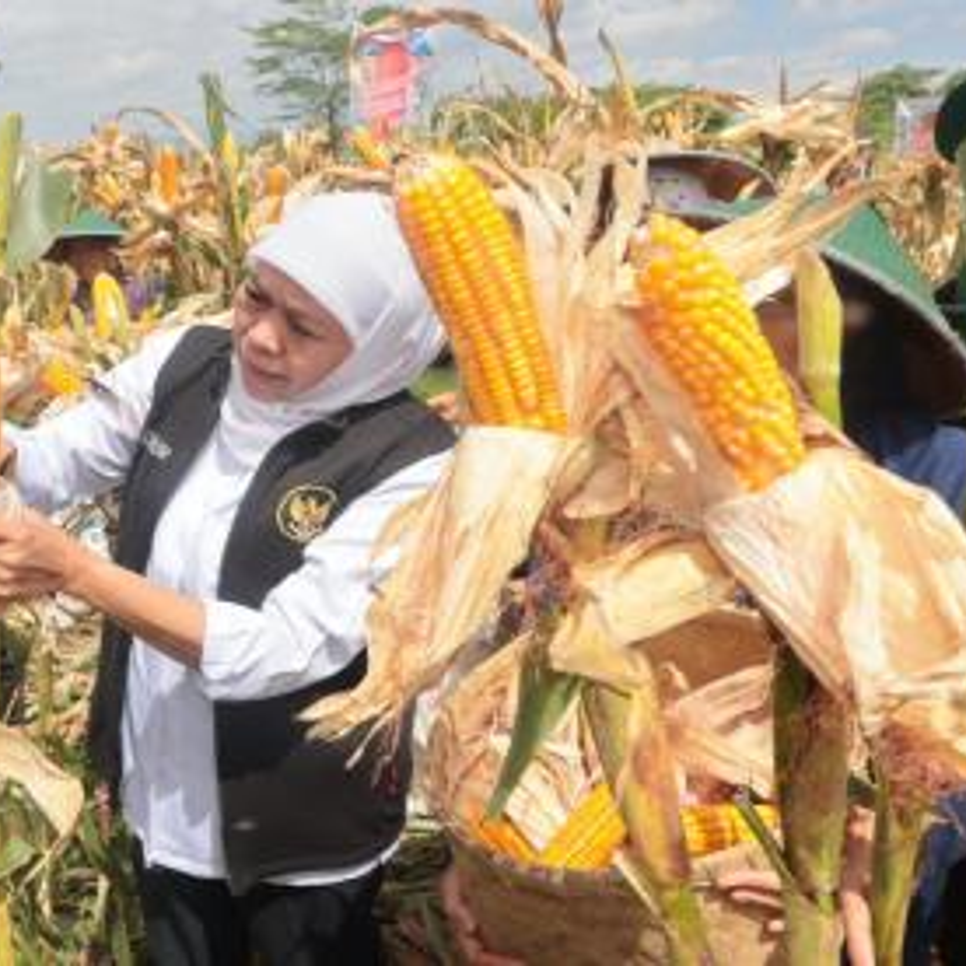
Operator: Tell me the distance from the camera to the white sleeve @ (309, 603). Give it in cm. Number only.
Robot: 156.5
Operator: Am I right that the corn cob @ (719, 355) is closer to the camera than the yellow corn cob @ (481, 292), or not? (yes/no)
Robot: Yes.
Operator: What distance separates the yellow corn cob @ (481, 292) from the corn husk @ (894, 621) in cm? Number only.
Robot: 33.5
Operator: Estimate the camera's range to the spot at (561, 540). Give it in cm. Number only.
Robot: 100.0
